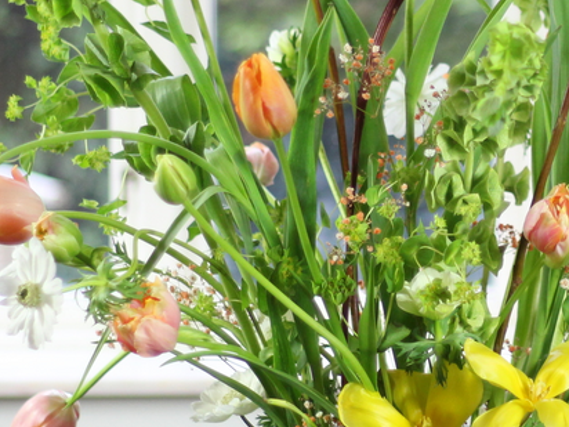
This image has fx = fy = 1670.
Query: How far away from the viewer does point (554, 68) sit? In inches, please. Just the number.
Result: 44.8
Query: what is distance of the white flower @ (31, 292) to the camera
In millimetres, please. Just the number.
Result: 1017
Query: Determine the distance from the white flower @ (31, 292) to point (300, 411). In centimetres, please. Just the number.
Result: 21.4
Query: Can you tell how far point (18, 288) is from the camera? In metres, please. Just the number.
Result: 1.016
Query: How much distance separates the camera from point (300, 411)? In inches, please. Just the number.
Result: 44.5
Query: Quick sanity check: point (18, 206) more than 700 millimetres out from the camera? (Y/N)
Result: Y
